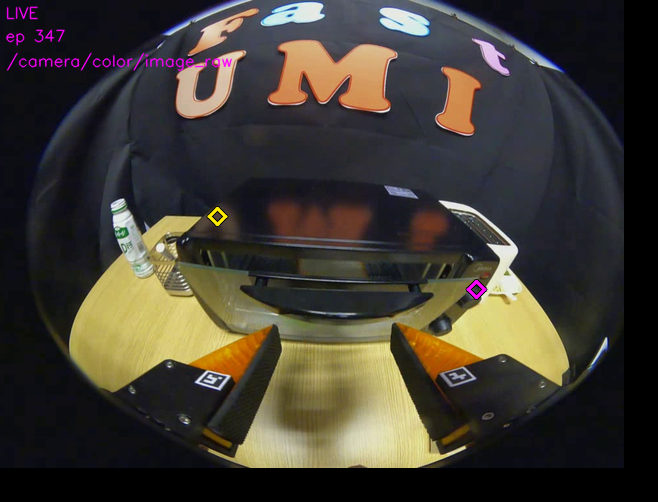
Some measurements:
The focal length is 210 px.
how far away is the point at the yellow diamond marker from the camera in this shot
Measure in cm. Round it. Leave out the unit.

19

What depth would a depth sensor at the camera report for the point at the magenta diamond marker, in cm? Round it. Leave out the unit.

17

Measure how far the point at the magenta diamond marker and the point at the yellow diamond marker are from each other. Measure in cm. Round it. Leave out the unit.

28

